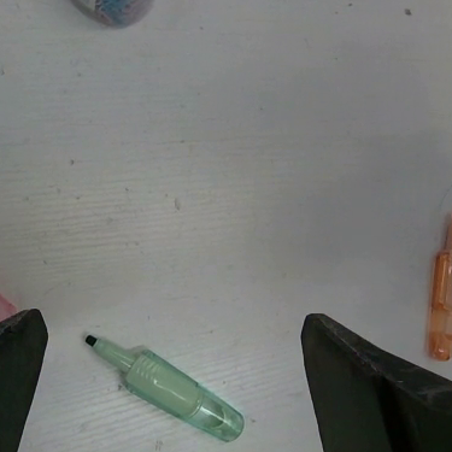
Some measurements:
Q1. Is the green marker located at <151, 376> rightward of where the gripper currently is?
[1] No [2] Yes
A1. [1] No

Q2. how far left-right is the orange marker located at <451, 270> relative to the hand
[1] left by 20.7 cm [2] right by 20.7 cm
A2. [2] right by 20.7 cm

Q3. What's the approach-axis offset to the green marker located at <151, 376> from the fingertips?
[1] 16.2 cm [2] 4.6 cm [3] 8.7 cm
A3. [2] 4.6 cm

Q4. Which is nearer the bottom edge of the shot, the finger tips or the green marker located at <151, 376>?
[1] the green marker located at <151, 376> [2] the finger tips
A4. [1] the green marker located at <151, 376>

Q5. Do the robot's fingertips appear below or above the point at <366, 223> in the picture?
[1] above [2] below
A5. [2] below

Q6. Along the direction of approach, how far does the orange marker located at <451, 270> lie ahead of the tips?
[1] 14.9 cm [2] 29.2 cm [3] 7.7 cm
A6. [1] 14.9 cm

